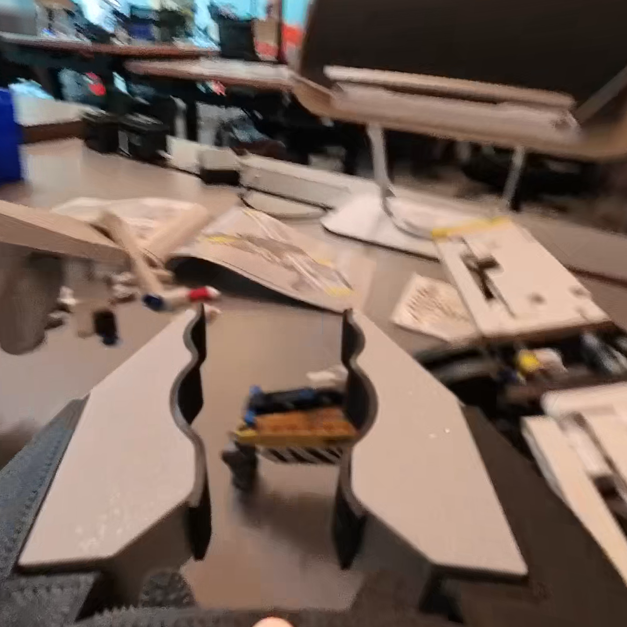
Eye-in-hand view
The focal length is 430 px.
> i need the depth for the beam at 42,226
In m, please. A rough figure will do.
roughly 0.15 metres
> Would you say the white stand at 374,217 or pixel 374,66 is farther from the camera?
the white stand at 374,217
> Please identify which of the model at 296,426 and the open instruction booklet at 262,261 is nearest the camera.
the model
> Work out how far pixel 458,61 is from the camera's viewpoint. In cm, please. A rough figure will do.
roughly 40 centimetres
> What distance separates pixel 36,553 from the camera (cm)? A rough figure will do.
roughly 6 centimetres
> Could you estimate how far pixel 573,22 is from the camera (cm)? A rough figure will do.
roughly 37 centimetres
